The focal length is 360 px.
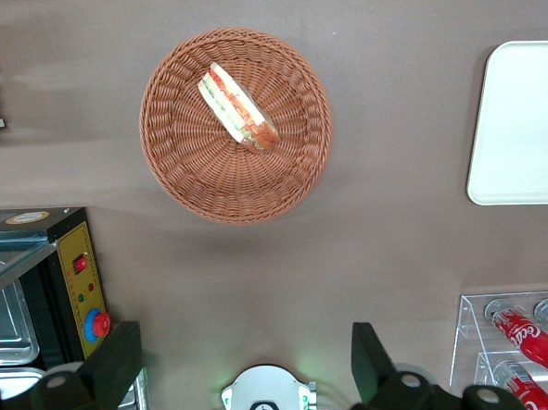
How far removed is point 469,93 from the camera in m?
0.584

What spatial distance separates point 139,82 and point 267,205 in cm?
28.5

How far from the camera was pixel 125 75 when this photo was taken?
1.889ft

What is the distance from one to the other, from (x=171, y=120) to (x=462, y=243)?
56.2cm

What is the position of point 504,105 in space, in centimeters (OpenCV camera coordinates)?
(37.8, -16.4, 58.7)

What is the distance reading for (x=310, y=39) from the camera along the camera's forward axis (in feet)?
1.838

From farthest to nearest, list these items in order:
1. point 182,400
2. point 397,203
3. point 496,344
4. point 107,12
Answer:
point 182,400, point 496,344, point 397,203, point 107,12

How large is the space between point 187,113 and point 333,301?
1.435ft

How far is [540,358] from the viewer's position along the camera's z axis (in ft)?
1.881

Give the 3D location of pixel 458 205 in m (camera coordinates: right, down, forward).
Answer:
(0.331, 0.000, 0.640)

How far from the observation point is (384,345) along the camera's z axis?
0.730 metres

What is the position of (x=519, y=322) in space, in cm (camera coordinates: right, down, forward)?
(43.2, 20.7, 62.1)

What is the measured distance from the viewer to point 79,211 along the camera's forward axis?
614mm

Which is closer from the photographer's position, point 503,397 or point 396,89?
point 503,397

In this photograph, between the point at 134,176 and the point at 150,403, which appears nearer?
the point at 134,176

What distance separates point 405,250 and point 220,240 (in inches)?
13.57

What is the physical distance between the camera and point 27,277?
0.532 metres

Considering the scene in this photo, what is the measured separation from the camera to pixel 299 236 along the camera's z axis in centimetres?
65.7

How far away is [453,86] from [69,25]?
61.1cm

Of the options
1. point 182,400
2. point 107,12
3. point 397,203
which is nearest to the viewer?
point 107,12

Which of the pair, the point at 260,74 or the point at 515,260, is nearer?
the point at 260,74

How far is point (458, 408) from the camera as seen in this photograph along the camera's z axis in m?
0.097

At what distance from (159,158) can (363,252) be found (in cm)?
39.6
